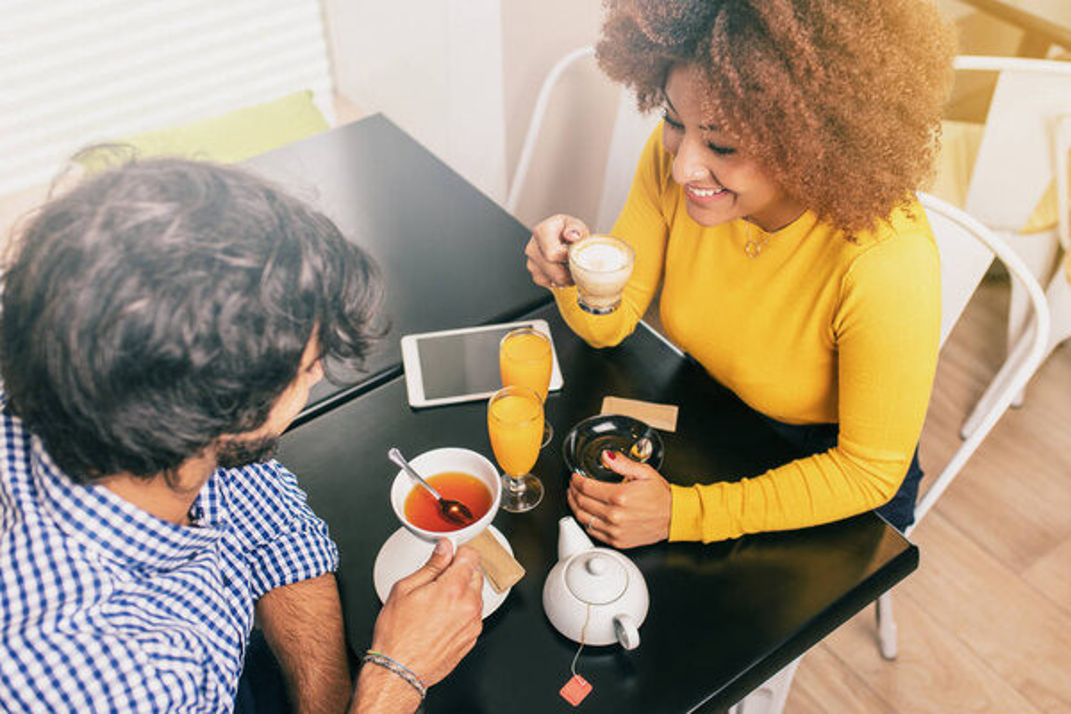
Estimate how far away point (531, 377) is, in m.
1.181
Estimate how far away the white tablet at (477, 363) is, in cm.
127.4
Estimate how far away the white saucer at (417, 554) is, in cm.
100.4
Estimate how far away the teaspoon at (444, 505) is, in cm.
99.8
